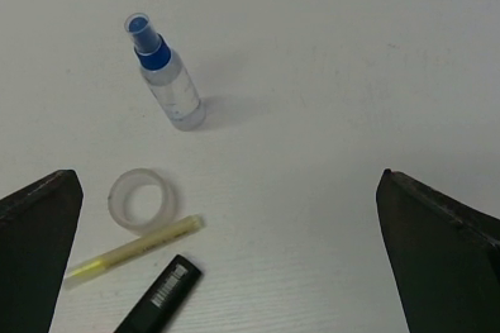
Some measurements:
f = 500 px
1. Is the breadth of the blue-capped bottle seen at 162,70 smaller than 6 cm? Write 1 for yes and 0 for no.
1
2. The blue-capped bottle seen at 162,70 — depth in centimeters?
Its depth is about 35.3 cm.
